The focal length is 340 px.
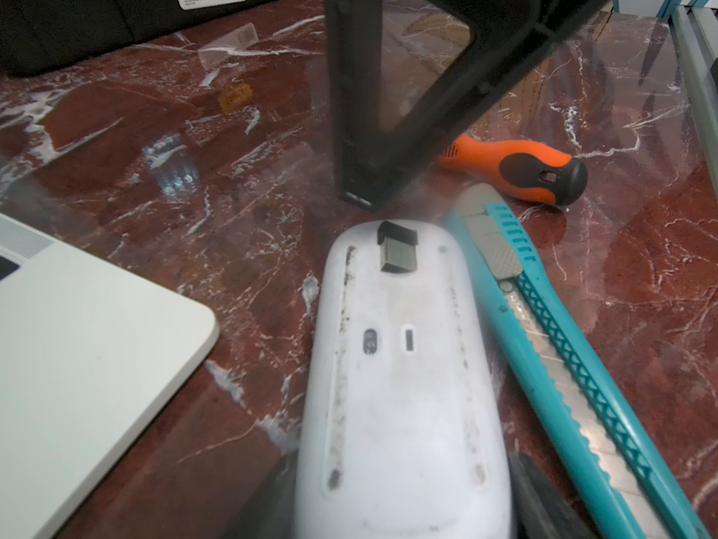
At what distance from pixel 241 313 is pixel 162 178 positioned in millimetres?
112

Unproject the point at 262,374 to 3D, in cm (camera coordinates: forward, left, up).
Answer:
(12.6, 3.3, -3.5)

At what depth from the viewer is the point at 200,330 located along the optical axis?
5.07 inches

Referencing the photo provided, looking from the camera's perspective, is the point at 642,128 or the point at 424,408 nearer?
the point at 424,408

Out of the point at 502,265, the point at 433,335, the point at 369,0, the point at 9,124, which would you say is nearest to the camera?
the point at 369,0

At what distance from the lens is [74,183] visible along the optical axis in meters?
0.213

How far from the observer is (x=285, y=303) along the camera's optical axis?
0.480 ft

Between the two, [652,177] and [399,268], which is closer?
[399,268]

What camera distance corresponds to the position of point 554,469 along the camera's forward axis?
96 mm

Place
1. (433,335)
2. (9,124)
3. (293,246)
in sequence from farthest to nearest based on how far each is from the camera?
1. (9,124)
2. (293,246)
3. (433,335)

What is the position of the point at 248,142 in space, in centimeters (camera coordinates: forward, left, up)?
(23.1, 6.9, 7.6)

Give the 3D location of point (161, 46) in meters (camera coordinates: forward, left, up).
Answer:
(0.357, 0.186, 0.200)

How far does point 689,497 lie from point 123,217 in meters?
0.250

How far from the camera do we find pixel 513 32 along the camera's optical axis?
7.1 cm

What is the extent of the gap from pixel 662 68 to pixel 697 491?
0.352 m

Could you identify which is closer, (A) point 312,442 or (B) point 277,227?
(A) point 312,442

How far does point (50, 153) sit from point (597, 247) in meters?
0.317

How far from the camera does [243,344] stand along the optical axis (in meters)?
0.135

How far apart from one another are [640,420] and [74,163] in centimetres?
30.5

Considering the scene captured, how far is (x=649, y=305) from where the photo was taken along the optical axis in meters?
0.128

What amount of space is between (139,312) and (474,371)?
12.0 cm

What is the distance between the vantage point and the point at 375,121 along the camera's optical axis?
0.310ft

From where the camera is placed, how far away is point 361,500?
0.074 meters
